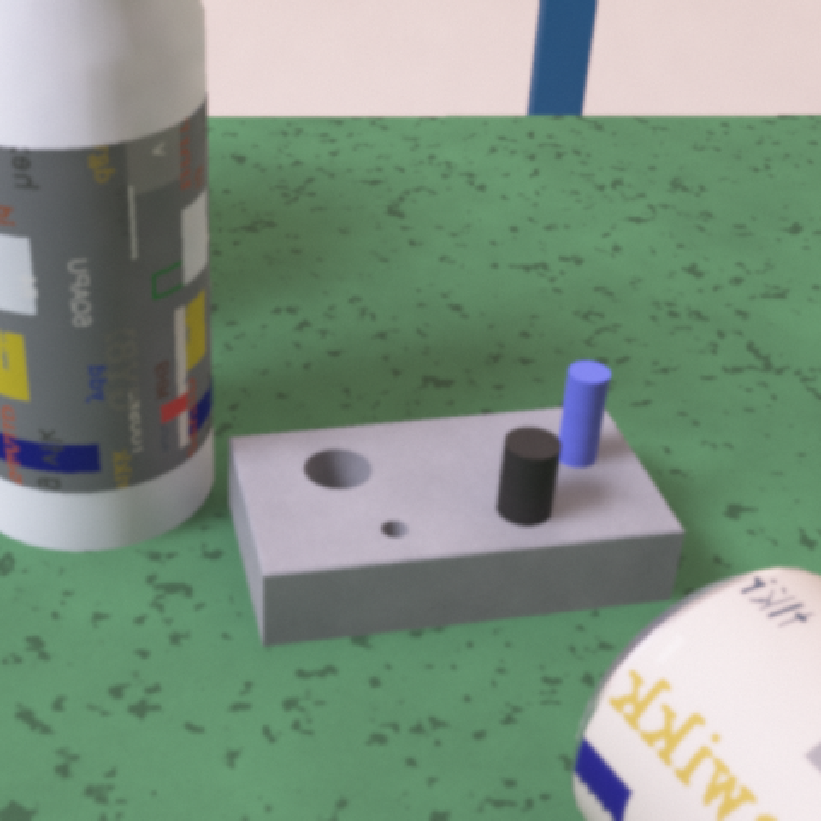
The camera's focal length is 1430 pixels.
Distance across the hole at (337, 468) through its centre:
1.4 cm
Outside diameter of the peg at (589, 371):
0.8 cm
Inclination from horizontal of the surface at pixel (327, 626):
90 degrees
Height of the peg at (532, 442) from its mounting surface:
1.6 cm
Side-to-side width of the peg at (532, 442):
1.1 cm
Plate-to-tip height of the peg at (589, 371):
2.1 cm
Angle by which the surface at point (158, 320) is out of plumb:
0 degrees
